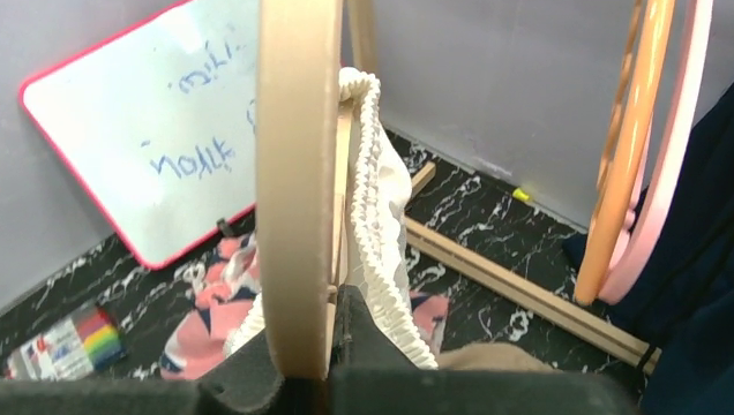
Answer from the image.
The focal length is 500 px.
distance camera the spot at column 382, row 179
A) 4.1 cm
B) 12.0 cm
C) 20.6 cm
D) 7.0 cm
C)

distance camera the spot at column 57, row 63
A) 19.7 cm
B) 29.5 cm
C) 44.0 cm
D) 65.8 cm
D)

distance camera the spot at column 435, row 34
A) 121.2 cm
B) 44.6 cm
C) 73.5 cm
C)

distance camera the spot at column 171, row 317
A) 14.2 cm
B) 6.5 cm
C) 67.5 cm
D) 30.9 cm
C)

